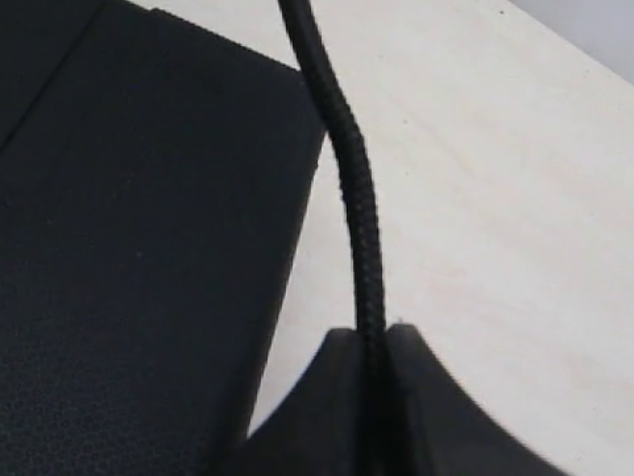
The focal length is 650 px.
> What distance is there between the spot at pixel <508, 336> and the case at pixel <88, 198>? Tell me briefly.
Just about 18.0 centimeters.
> Determine the distance from the spot at pixel <626, 177> to the spot at pixel <233, 77>. Answer in a sentence.
They're about 26.8 centimeters apart.
> For this image, is the case at pixel <88, 198> less than 40 centimeters away from the camera?
Yes
> the depth at the spot at pixel <476, 20>? Tell me briefly.
Close to 39.7 centimeters.
> Depth estimate for the spot at pixel <564, 136>, please. Tell me briefly.
Close to 36.4 centimeters.
